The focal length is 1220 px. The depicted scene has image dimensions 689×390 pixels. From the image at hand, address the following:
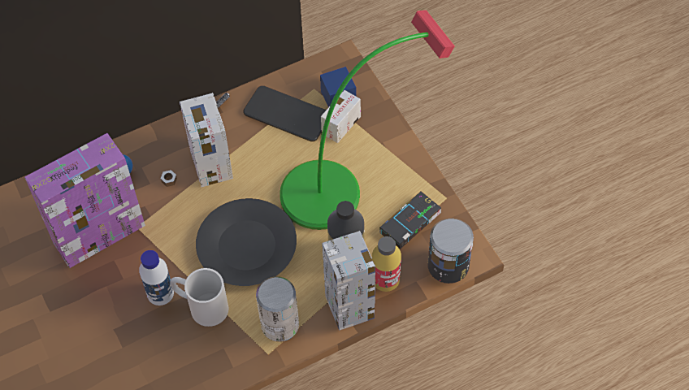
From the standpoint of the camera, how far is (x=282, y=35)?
279.1 centimetres

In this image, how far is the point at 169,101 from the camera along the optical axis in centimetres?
277.9

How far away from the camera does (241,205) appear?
2.238 metres

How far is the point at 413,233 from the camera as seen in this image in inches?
86.69

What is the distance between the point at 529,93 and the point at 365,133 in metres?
1.250

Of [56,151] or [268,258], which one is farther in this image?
[56,151]

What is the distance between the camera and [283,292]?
2.021m

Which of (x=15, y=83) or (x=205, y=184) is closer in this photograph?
(x=205, y=184)

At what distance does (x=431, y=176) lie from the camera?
2.284 metres

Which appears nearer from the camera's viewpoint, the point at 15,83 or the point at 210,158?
the point at 210,158

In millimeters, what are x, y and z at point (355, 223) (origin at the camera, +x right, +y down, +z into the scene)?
(19, 49, 2082)

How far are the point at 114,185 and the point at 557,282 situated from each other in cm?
144.5

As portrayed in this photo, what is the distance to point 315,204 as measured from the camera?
223.3cm

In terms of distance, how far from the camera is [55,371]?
2.086 metres

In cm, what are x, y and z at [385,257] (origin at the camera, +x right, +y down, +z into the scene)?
(7.0, 10.5, 207.2)

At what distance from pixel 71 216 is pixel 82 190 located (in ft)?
0.205

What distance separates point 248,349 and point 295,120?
0.481 m
